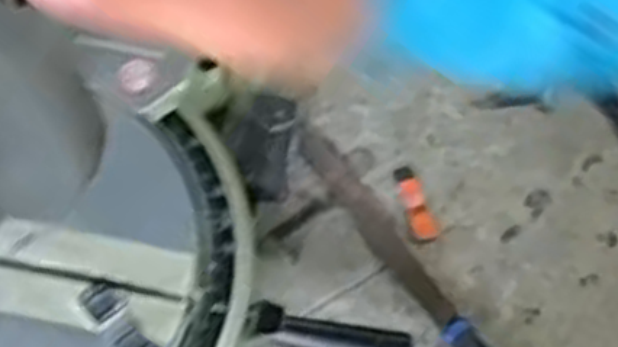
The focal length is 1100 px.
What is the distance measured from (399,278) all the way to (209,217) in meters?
0.156

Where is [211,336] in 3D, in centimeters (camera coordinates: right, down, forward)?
(-6.4, 10.6, 71.8)

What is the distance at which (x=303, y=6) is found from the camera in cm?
28.5

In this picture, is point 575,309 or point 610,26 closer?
point 610,26

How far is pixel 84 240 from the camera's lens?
2.403ft

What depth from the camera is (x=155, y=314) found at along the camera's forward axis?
0.716 meters

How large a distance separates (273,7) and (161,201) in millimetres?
458

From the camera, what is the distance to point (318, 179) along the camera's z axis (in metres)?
0.828

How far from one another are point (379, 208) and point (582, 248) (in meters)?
0.157

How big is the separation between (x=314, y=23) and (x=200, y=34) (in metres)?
0.031

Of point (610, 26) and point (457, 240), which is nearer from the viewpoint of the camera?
point (610, 26)

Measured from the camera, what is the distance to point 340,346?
724mm

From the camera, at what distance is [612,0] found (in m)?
0.319

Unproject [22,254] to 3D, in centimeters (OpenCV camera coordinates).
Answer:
(-18.8, 5.4, 73.3)

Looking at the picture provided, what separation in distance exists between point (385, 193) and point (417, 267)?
0.064 metres

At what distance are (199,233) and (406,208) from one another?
0.567ft

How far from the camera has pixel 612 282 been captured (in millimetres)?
802

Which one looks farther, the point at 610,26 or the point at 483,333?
the point at 483,333

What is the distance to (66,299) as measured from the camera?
0.719 m

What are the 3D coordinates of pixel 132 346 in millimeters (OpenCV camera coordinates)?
(-113, 111, 707)

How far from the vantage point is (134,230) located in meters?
0.730
